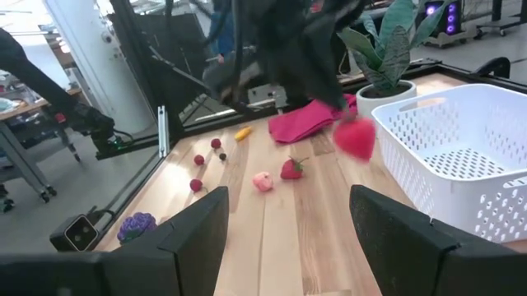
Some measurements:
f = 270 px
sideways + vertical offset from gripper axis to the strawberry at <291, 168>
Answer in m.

right 0.033 m, down 0.122 m

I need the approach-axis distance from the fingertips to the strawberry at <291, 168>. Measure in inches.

11.6 in

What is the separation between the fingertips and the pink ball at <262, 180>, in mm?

307 mm

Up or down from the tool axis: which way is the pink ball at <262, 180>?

down

